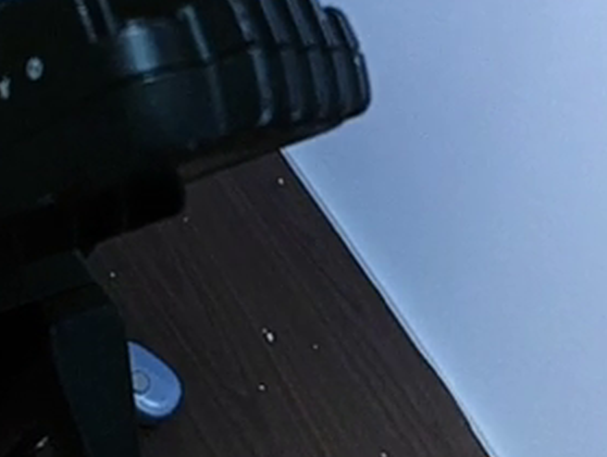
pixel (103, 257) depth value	0.552 m
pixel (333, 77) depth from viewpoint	0.075 m
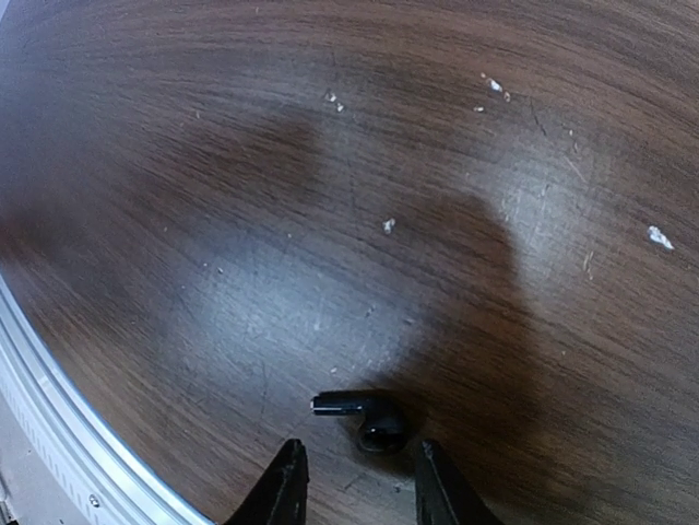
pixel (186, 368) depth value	0.131 m
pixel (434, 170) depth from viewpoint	0.096 m
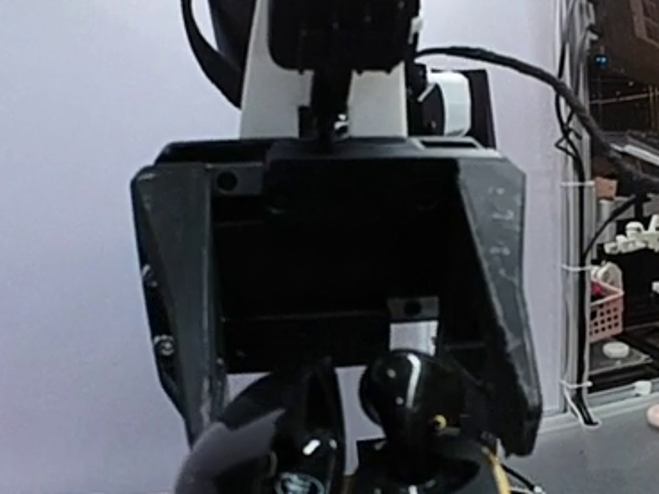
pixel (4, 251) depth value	0.700 m
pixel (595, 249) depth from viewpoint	0.749 m
